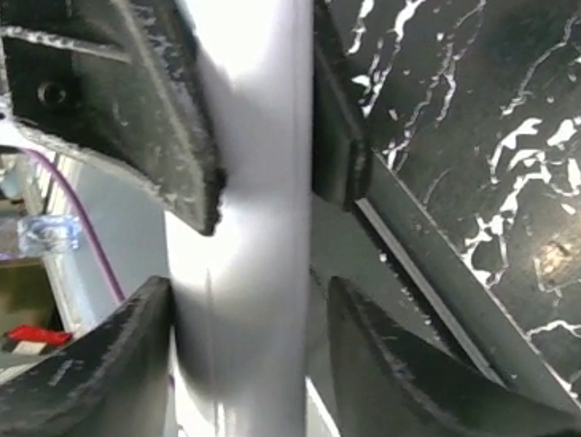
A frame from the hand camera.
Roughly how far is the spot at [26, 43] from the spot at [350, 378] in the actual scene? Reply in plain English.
approx 103 millimetres
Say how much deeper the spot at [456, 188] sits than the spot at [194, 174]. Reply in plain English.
My estimate is 257 millimetres.
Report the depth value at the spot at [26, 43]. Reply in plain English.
About 139 millimetres from the camera.
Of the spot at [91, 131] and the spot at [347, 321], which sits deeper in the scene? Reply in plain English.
The spot at [91, 131] is farther.
